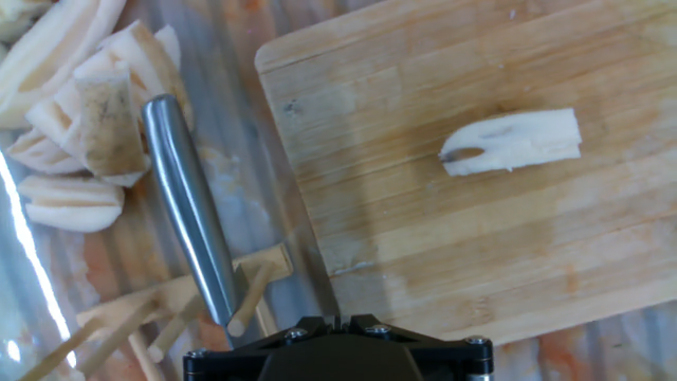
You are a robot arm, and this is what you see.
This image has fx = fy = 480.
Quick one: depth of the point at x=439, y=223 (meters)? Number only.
0.311

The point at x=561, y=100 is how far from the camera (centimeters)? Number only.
29.3

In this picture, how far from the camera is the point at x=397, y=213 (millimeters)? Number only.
311

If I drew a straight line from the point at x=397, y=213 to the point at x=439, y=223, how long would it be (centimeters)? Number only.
2.8

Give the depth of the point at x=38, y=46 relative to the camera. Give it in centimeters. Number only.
30.3

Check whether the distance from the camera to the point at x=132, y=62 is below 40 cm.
Yes

